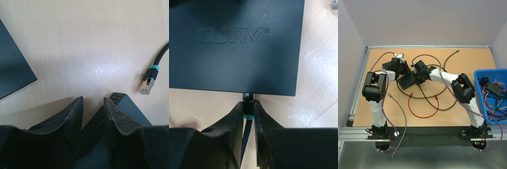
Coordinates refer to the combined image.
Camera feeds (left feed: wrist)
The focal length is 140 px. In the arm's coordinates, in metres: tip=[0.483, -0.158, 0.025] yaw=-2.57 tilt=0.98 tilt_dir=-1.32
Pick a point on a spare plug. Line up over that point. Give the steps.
Spare plug: at (147, 83)
Going straight down, the gripper lands at: (89, 99)
Gap right in the image: about 0.074 m
Gap up in the image: about 0.018 m
Image right, in the arm's axes = (cos(yaw), sin(yaw)) = (cos(-2.57), sin(-2.57)) = (-0.841, -0.541)
Image up, in the arm's axes = (-sin(yaw), cos(yaw)) = (0.541, -0.841)
Move = gap right * image right + gap up * image up = 0.074 * (-0.841, -0.541) + 0.018 * (0.541, -0.841) = (-0.052, -0.055) m
New position = tip + move = (0.483, -0.158) + (-0.052, -0.055) = (0.431, -0.213) m
Distance to move = sqrt((-0.052)^2 + (-0.055)^2) = 0.076 m
Already lined up (within 0.02 m)? 0.076 >= 0.02, so no
